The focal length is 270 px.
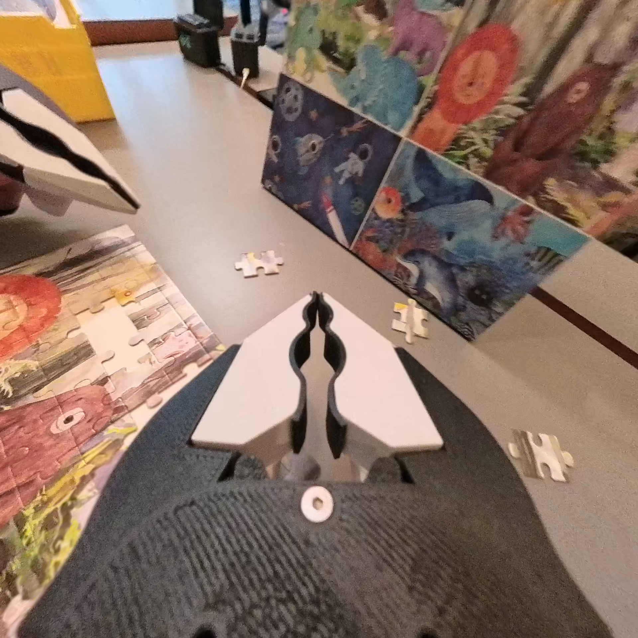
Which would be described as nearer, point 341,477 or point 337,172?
point 341,477

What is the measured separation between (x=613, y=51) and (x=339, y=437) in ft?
0.79

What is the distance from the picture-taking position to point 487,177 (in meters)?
0.20

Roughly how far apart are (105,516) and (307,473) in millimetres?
146

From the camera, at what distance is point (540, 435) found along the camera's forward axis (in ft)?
0.69

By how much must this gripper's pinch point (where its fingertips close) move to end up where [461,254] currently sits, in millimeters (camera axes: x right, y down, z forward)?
(120, -40, 72)

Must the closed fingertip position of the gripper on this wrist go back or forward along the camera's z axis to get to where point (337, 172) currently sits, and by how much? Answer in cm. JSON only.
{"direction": "forward", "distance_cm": 11.4}

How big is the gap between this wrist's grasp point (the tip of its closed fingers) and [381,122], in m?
0.18

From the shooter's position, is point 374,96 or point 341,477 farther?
point 374,96

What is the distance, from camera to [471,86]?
0.18m

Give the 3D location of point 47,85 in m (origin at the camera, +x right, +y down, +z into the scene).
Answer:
(-0.323, -0.278, 0.319)

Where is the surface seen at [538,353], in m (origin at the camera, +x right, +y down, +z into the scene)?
(0.206, 0.033, 0.251)

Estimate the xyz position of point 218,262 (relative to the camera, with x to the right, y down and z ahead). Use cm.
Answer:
(-9.9, -5.6, 26.5)

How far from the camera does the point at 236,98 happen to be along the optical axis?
1.507 feet

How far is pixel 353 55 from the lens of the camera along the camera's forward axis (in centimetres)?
21.9

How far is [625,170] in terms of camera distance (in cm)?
15.3

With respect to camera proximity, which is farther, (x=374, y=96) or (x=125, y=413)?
(x=374, y=96)

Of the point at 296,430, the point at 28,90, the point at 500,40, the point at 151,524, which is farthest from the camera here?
the point at 28,90

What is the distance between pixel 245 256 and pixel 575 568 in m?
0.34

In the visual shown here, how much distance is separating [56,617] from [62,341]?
0.23m

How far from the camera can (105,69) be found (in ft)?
1.51

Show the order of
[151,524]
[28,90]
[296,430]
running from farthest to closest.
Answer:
[28,90] > [296,430] > [151,524]

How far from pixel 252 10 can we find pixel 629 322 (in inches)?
162.19

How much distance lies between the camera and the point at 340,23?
215 millimetres

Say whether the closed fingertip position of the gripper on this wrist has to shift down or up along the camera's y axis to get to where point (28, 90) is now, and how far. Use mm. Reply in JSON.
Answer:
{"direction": "up", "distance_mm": 155}

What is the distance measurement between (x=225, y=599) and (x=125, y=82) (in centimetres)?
66.6

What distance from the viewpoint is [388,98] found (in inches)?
8.47
